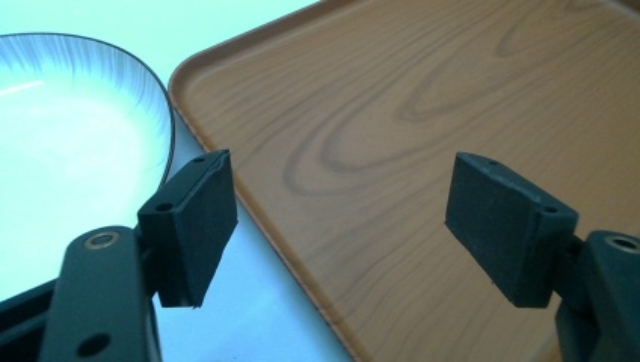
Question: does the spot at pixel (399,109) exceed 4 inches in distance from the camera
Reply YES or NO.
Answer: YES

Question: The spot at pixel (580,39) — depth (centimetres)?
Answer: Estimated at 27.3 centimetres.

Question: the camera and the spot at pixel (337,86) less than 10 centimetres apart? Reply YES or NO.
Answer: NO

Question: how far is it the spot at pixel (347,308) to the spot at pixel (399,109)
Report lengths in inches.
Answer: Approximately 5.3 inches.

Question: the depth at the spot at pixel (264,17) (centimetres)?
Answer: Maybe 26.6 centimetres.

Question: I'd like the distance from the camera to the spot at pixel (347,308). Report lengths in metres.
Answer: Looks like 0.160 metres.

